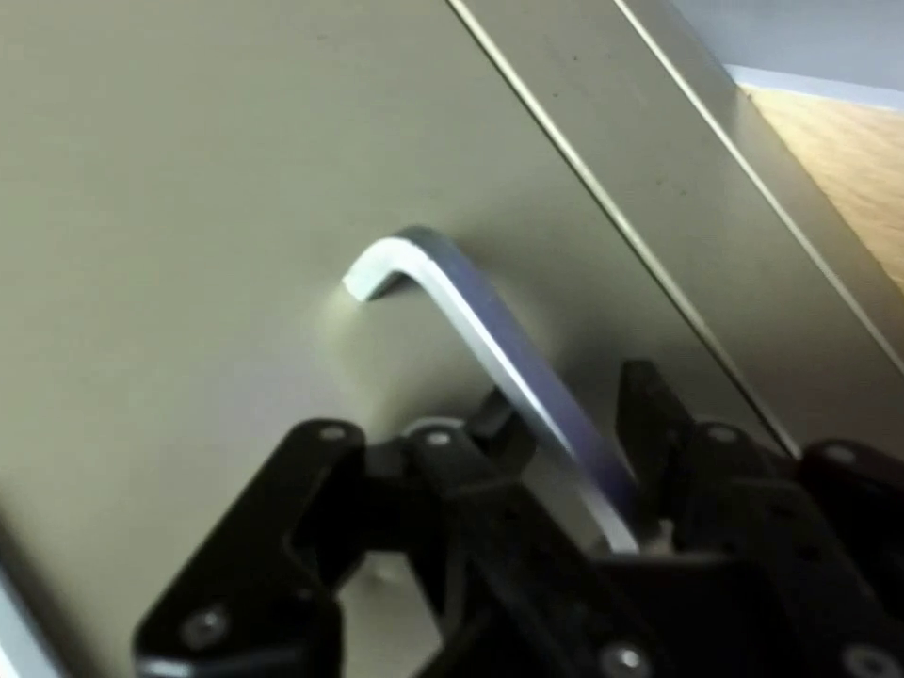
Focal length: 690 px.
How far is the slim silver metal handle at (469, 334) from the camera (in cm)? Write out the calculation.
Real span: about 7.5 cm
Edges: (375, 242), (637, 497)
Apparent span = sqrt((637 - 375)^2 + (497 - 242)^2) = 366 px
Distance = focal length * real span / apparent span = 690 * 7.5 / 366 = 14.1 cm
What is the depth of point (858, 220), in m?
0.310
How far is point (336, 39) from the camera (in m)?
0.207
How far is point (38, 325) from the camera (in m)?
0.134
